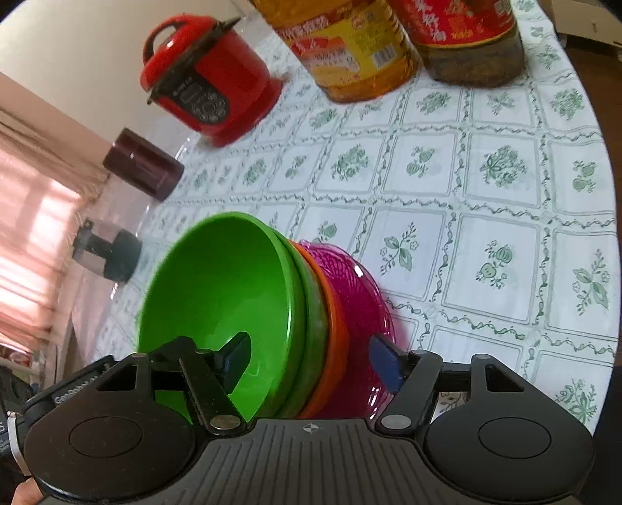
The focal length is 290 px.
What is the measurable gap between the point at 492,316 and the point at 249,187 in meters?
0.373

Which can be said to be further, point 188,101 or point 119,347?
point 119,347

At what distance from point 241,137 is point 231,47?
185mm

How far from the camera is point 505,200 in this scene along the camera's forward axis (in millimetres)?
210

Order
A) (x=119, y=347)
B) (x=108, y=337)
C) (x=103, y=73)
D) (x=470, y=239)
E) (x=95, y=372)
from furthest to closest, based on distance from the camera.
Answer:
(x=103, y=73), (x=108, y=337), (x=119, y=347), (x=470, y=239), (x=95, y=372)

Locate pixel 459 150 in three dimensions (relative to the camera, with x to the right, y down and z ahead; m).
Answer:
(0.152, -0.121, 0.250)

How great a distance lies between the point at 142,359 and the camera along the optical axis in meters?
0.080

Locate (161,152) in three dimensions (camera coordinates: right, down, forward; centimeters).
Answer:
(-35.9, -28.2, 59.7)

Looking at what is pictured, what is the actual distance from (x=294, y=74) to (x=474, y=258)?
534 millimetres

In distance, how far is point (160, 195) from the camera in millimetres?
628

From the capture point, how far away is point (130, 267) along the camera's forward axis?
0.581 meters

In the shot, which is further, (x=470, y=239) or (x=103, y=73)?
(x=103, y=73)

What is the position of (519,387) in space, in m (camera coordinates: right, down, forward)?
(0.060, 0.034, 0.062)

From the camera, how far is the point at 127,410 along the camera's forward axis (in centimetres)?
5.4

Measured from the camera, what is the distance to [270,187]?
1.311ft

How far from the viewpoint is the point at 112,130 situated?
1.019 metres

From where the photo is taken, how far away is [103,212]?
1147 millimetres

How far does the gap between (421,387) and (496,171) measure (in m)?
0.243

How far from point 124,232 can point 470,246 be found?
2.252 feet

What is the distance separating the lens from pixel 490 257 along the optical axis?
20.4 centimetres

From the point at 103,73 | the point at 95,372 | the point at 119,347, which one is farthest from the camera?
the point at 103,73

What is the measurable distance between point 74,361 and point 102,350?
33.86 inches

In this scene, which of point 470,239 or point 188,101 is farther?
point 188,101
